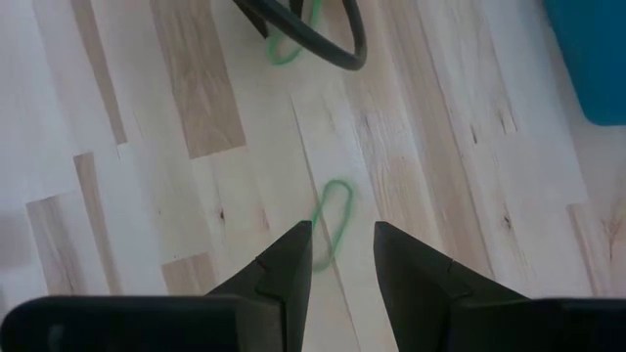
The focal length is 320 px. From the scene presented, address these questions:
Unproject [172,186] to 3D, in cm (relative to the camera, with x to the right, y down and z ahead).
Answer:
(-11.1, 0.6, 24.9)

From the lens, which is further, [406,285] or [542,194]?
[542,194]

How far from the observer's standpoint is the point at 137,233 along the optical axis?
24.8cm

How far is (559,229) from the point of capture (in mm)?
263

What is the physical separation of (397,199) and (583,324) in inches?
8.85

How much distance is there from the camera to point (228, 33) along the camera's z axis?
0.253 metres

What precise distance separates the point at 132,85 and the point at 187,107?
0.152 feet

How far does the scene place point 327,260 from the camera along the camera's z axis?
254 mm

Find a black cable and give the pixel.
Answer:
(313, 34)

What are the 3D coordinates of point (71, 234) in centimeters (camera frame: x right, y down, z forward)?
(-18.9, 4.3, 24.5)

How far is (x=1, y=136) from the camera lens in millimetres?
244

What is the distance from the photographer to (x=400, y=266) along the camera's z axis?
81mm

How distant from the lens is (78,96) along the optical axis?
24.7 centimetres

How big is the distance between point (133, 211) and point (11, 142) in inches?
4.26

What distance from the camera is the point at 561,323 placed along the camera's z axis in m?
0.036

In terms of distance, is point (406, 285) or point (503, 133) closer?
point (406, 285)

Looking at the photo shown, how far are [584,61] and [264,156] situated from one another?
259mm

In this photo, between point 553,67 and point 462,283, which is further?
point 553,67
